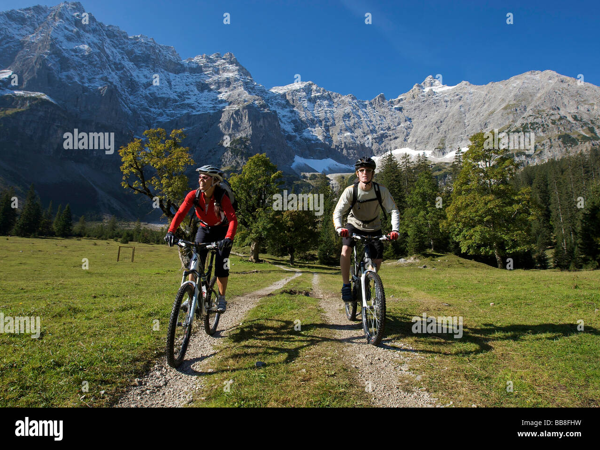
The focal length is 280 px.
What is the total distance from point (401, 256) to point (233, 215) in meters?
55.3

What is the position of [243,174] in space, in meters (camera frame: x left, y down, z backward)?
(7.00, -6.26, -35.08)

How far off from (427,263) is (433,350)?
36.0 m

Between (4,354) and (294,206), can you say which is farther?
(294,206)

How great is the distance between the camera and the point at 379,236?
21.9 feet

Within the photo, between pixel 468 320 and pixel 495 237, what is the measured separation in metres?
27.1

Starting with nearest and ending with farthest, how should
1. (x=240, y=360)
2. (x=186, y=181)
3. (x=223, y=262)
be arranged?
1. (x=240, y=360)
2. (x=223, y=262)
3. (x=186, y=181)

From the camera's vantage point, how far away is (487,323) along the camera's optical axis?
7524 millimetres

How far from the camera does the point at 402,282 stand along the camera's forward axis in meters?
18.6

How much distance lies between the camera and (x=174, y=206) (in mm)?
21867

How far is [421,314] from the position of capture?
849 cm

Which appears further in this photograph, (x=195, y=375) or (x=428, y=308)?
(x=428, y=308)

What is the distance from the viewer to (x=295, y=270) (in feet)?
107

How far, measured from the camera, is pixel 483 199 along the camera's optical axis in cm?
3019

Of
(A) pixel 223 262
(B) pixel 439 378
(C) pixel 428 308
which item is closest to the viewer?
(B) pixel 439 378

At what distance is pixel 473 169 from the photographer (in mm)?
31173

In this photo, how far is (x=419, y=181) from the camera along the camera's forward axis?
56207mm

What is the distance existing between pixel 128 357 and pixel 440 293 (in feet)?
41.3

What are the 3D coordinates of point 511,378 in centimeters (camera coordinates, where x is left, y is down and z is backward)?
(-321, 234, -434)

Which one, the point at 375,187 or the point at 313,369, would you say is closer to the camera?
the point at 313,369

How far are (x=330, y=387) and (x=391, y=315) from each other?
15.7 ft

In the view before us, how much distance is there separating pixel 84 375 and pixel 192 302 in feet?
6.45

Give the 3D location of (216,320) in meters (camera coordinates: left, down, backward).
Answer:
(2.10, 2.37, -7.08)
